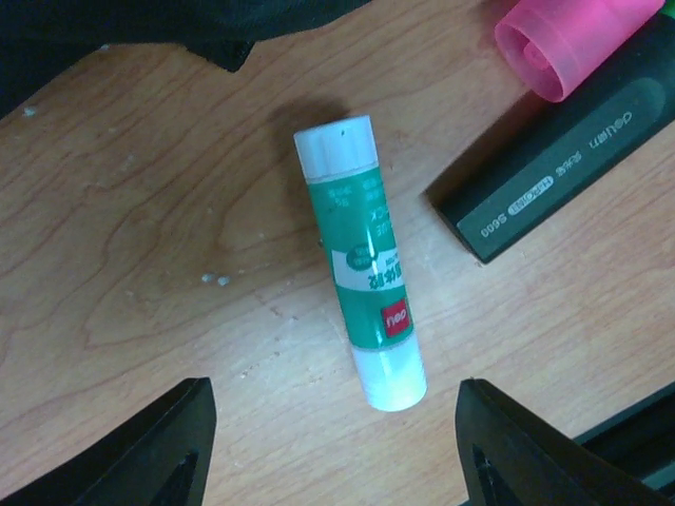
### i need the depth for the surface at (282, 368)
5.2 inches

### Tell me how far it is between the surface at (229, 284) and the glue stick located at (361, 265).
1.7 inches

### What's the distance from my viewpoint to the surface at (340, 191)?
3.9 inches

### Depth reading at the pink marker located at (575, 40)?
3.9 inches

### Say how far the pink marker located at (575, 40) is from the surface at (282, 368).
4.7 inches

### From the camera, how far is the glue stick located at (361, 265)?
4.1 inches

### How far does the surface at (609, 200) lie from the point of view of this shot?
5.0 inches

